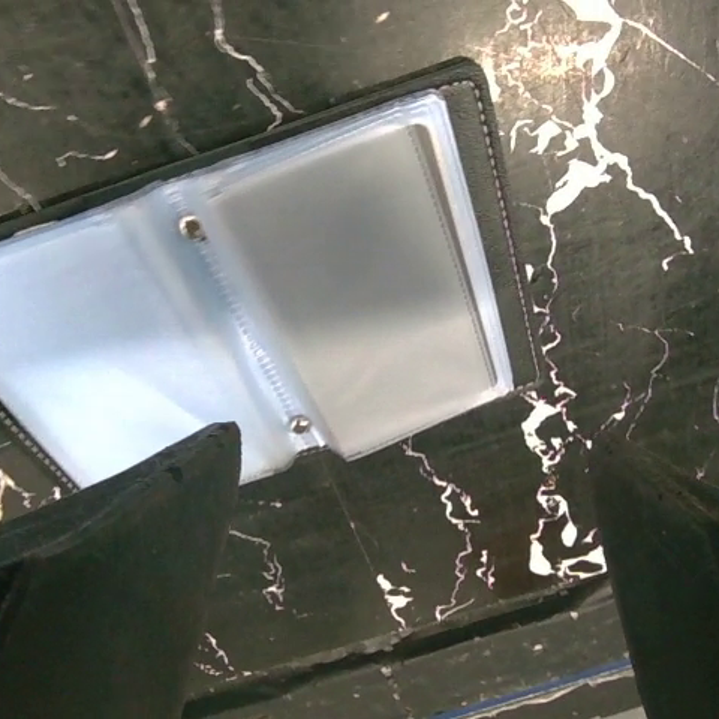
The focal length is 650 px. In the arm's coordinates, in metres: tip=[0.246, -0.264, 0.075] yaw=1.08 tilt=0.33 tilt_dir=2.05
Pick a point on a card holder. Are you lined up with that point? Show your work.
Card holder: at (271, 292)
Spot straight below the gripper: (383, 341)
Offset right in the picture ~ -0.029 m
Offset up in the picture ~ 0.018 m
Picture right, in the arm's axes = (cos(yaw), sin(yaw)) = (cos(1.08), sin(1.08)) = (0.471, 0.882)
Picture up, in the arm's axes = (-sin(yaw), cos(yaw)) = (-0.882, 0.471)
Move = offset right * picture right + offset up * picture up = -0.029 * (0.471, 0.882) + 0.018 * (-0.882, 0.471) = (-0.030, -0.017) m
New position = tip + move = (0.246, -0.264) + (-0.030, -0.017) = (0.216, -0.281) m
Length of the move = sqrt((-0.030)**2 + (-0.017)**2) = 0.034 m
Lined up (within 0.02 m)? 0.034 >= 0.02, so no
